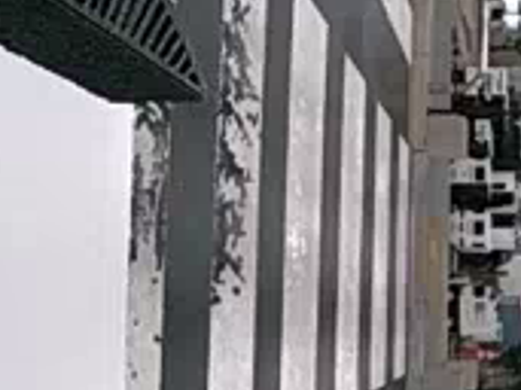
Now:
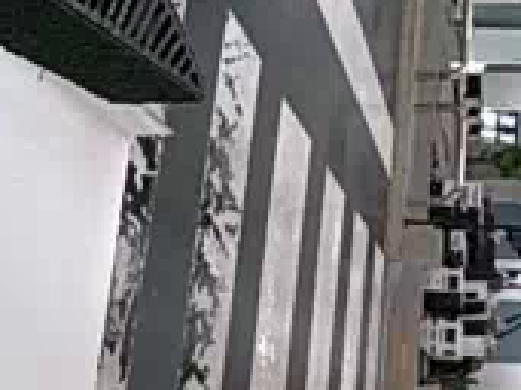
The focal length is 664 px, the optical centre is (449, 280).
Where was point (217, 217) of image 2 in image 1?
[238, 105]
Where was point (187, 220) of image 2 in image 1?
[208, 108]
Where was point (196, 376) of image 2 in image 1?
[230, 266]
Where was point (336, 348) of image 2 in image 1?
[366, 241]
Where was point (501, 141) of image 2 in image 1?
out of view
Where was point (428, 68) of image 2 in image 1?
out of view
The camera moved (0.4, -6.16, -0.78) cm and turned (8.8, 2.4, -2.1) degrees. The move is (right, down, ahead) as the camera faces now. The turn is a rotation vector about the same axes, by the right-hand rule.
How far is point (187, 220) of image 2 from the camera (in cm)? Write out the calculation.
Match in image 1: (208, 108)
Lens distortion: small
Corrected for the turn = (208, 108) rotated by (-8.8, -2.4, 2.1) degrees = (188, 203)
Shift in y = 203 − 220 = -17 px
Pixels from centre = 203 − 280 = -77 px
Depth = (focal length × move down − pixels from centre × move ahead) / shift = (664 × (-6.16) − (-77) × (-0.78)) / (-17) = (-4090.24 − 60.06) / (-17) = -4150.3 / (-17) = 244.1 cm
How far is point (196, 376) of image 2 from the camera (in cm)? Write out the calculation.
Match in image 1: (230, 266)
Lens distortion: small
Corrected for the turn = (230, 266) rotated by (-8.8, -2.4, 2.1) degrees = (196, 360)
Shift in y = 360 − 376 = -16 px
Pixels from centre = 360 − 280 = 80 px
Depth = (focal length × move down − pixels from centre × move ahead) / shift = (664 × (-6.16) − 80 × (-0.78)) / (-16) = (-4090.24 − (-62.4)) / (-16) = -4027.84 / (-16) = 251.7 cm
